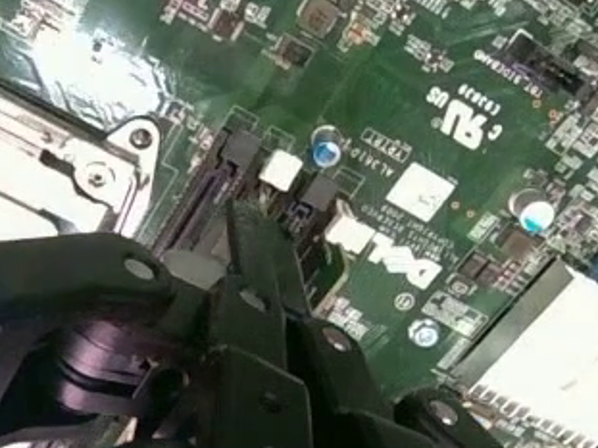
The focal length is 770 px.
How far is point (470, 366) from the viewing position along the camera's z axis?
0.215 m

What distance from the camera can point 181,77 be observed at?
17.7 centimetres

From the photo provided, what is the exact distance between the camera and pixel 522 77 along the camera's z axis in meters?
0.185

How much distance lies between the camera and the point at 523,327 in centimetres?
20.7

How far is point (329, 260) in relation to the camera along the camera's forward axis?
17.5 cm

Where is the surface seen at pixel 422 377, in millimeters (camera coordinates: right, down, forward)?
(34, 44, 221)

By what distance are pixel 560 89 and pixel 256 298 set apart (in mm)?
95

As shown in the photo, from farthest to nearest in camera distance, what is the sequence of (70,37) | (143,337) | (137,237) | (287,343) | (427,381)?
(427,381) → (137,237) → (70,37) → (287,343) → (143,337)

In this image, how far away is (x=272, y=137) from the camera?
0.185 meters

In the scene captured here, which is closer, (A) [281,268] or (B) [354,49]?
(A) [281,268]

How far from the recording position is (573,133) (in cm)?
19.2

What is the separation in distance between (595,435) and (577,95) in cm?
9.7

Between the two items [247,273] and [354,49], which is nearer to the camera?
[247,273]

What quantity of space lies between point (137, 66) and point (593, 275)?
127 mm

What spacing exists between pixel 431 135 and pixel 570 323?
62 mm

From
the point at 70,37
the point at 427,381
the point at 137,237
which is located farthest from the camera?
the point at 427,381

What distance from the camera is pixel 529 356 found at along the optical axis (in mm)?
208

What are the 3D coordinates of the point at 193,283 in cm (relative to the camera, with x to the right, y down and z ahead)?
(-1.8, 1.0, 13.1)

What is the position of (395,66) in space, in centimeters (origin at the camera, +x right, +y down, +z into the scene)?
(2.1, -3.5, 18.1)

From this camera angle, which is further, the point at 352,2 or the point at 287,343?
the point at 352,2

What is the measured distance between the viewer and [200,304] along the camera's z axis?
12.5cm

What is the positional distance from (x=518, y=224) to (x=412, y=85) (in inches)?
1.82

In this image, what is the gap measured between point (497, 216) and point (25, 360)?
13.1 cm
